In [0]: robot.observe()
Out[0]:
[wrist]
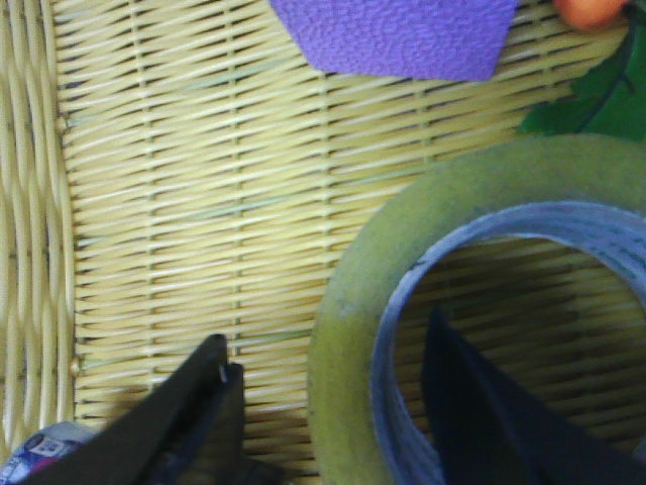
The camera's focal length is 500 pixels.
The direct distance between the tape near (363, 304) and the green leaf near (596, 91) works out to 3.8 inches.
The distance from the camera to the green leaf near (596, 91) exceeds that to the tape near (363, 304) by 1.2 inches.
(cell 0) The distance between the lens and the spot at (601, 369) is 5.9 inches.
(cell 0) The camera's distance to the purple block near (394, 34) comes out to 5.3 inches.
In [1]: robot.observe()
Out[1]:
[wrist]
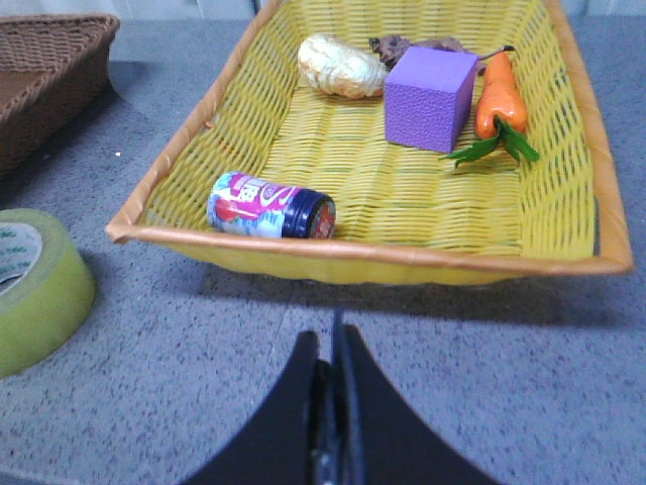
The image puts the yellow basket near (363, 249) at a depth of 10.5 inches.
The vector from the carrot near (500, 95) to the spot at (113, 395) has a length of 14.0 inches.
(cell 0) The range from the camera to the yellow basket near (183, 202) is 7.3 inches.
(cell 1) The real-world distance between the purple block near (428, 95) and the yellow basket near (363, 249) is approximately 7.2 inches.
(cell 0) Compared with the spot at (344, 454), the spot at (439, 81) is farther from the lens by 2.1 inches.
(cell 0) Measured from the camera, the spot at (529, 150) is 4.4 inches away.
